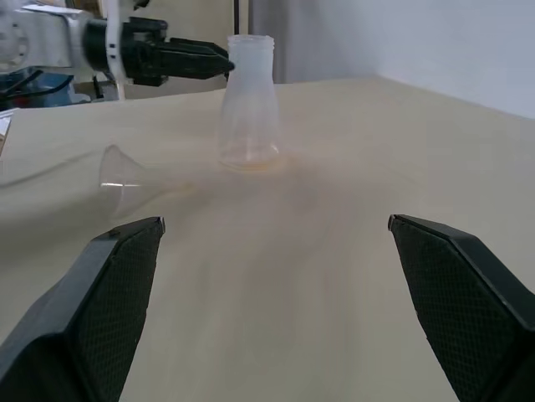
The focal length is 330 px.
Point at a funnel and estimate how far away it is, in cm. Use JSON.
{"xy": [249, 130], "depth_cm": 35.5}
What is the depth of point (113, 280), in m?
0.07
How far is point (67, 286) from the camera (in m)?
0.06
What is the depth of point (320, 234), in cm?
27.5
